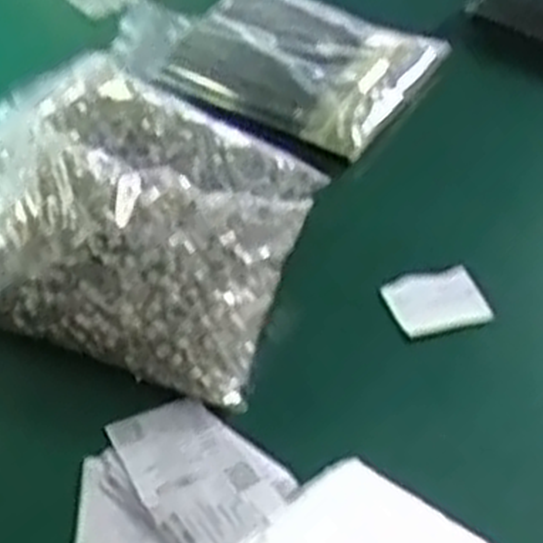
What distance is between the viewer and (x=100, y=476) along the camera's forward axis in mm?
631

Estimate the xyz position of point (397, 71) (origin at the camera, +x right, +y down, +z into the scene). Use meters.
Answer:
(0.097, -0.154, 0.878)

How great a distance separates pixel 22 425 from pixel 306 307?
332mm

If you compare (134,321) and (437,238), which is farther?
(437,238)

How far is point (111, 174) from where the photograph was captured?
2.332 ft

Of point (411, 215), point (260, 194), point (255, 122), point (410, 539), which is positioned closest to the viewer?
point (410, 539)

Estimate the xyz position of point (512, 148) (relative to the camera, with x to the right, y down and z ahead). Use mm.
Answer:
(188, -95, 886)

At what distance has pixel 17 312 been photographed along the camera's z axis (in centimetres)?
68.2

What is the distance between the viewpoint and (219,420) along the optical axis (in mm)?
656

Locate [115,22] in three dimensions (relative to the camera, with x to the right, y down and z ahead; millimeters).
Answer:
(-133, -212, 953)

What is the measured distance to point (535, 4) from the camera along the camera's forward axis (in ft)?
3.137

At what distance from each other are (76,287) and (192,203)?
94 millimetres

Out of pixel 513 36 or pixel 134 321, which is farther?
pixel 513 36

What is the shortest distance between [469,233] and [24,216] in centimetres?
38.0

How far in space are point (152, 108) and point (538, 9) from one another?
1.171 ft

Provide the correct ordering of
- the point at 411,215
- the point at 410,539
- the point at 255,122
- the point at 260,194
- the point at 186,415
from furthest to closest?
1. the point at 411,215
2. the point at 255,122
3. the point at 260,194
4. the point at 186,415
5. the point at 410,539

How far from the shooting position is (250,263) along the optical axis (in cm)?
68.3

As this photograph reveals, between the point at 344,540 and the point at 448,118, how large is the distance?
1.550 ft

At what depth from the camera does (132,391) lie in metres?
0.673

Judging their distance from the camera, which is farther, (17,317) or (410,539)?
(17,317)

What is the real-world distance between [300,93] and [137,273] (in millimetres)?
264

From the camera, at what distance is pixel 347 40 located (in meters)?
0.919

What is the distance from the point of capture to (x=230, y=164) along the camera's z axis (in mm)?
765
